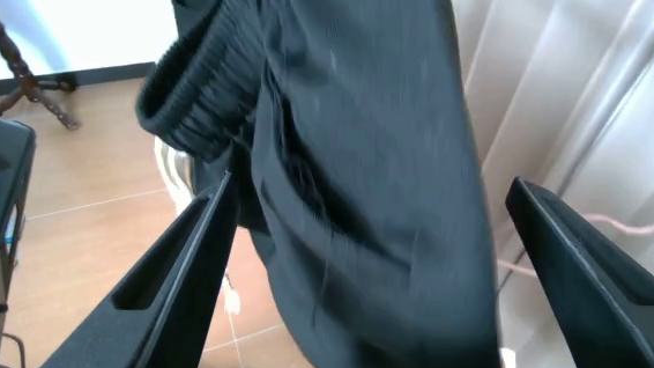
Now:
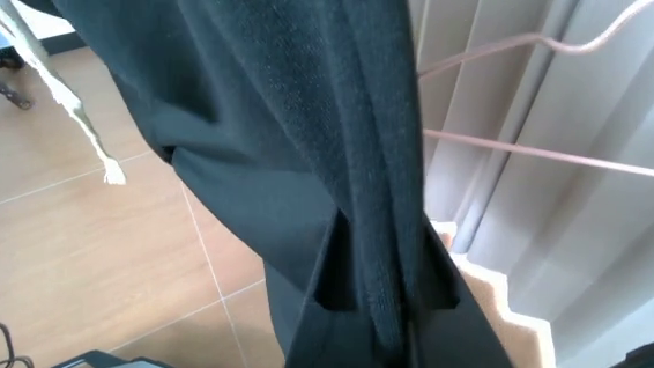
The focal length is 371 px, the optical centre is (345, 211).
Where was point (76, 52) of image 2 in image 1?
[126, 82]
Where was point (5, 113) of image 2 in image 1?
[52, 132]
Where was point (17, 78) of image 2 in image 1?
[69, 100]
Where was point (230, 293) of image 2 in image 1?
[243, 335]
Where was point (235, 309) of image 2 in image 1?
[246, 353]
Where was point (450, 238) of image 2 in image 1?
hidden
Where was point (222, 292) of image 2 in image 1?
[236, 333]
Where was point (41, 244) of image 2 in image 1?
[67, 263]
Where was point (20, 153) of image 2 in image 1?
[61, 171]
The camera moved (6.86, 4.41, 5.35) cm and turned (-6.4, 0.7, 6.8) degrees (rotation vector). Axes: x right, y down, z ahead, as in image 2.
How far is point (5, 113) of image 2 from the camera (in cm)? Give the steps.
In image 1: (52, 132)
Lens distortion: too large to triangulate
Estimated depth ~ 181.8 cm
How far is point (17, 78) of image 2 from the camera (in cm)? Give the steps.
In image 1: (69, 100)
Lens distortion: too large to triangulate
Estimated depth ~ 200.3 cm
